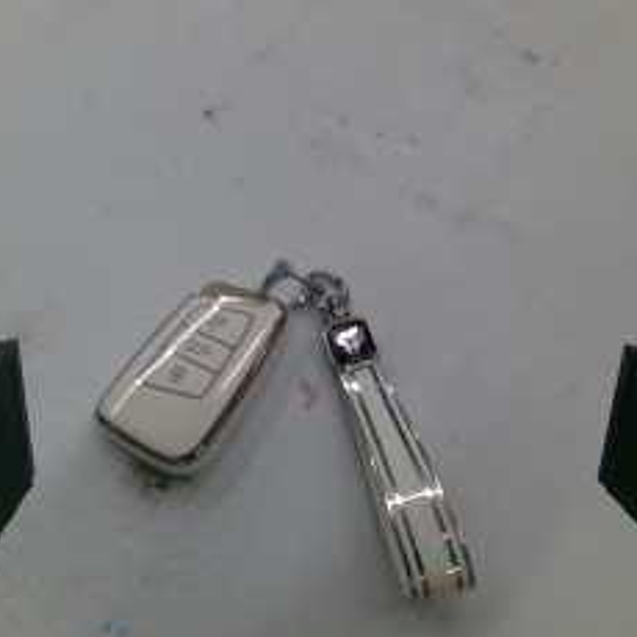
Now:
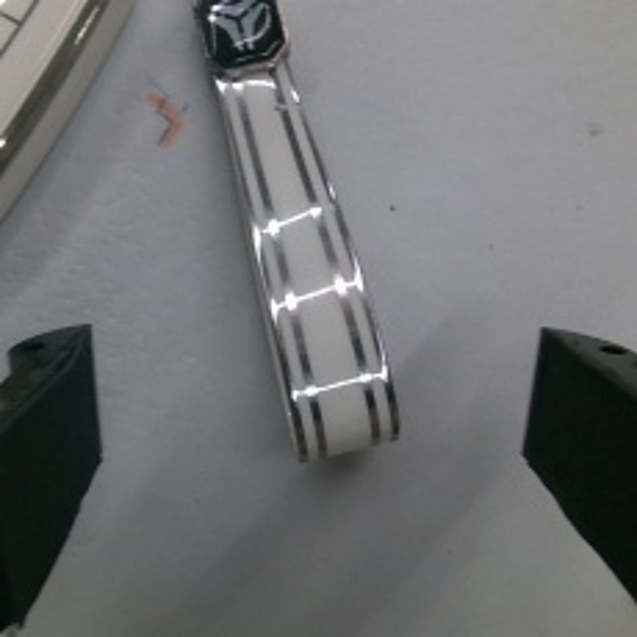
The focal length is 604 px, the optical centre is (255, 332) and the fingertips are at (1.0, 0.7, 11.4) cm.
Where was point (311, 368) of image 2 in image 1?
[414, 538]
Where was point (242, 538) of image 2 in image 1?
out of view
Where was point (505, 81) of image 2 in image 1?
[512, 365]
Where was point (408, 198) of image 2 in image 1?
[462, 436]
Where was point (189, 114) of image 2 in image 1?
[322, 392]
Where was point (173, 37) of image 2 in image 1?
[310, 348]
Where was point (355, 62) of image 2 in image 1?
[420, 360]
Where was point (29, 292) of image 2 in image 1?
[227, 500]
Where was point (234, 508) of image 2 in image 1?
out of view
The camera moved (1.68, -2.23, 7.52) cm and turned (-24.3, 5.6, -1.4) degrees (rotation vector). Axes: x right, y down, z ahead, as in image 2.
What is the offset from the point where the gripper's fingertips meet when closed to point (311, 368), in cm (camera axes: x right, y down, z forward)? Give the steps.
In image 1: (414, 538)
Lens distortion: small
Corrected for the turn = (414, 538) rotated by (24.3, -5.6, 1.4) degrees = (344, 275)
Shift in y = 275 − 368 = -93 px
Pixels from centre = 275 − 332 = -57 px
Depth = (focal length × move down − pixels from centre × move ahead) ÷ shift = (604 × (-2.23) − (-57) × 7.52) ÷ (-93) = (-1346.92 − (-428.64)) ÷ (-93) = -918.28 ÷ (-93) = 9.9 cm
Right of the camera = (x − centre x) × depth ÷ focal length = (311 − 255) × 9.9 ÷ 604 = 0.9 cm
Down from the camera = (y − centre y) × depth ÷ focal length = (368 − 332) × 9.9 ÷ 604 = 0.6 cm
From the fingertips = (right, down, depth) − fingertips = (0.9, 0.6, 9.9) − (1.0, 0.7, 11.4) = (-0.1, -0.1, -1.5) cm
Is that point where the fingertips would close? yes
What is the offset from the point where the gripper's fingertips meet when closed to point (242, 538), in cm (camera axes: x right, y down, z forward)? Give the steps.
In image 1: out of view, so can't triangulate
Depth by eye ≈ 11.9 cm
Right of the camera = (x − centre x) × depth ÷ focal length = (242 − 255) × 11.9 ÷ 604 = -0.3 cm
Down from the camera = (y − centre y) × depth ÷ focal length = (538 − 332) × 11.9 ÷ 604 = 4.1 cm
From the fingertips = (right, down, depth) − fingertips = (-0.3, 4.1, 11.9) − (1.0, 0.7, 11.4) = (-1.3, 3.4, 0.5) cm
Is that point where the fingertips would close? no
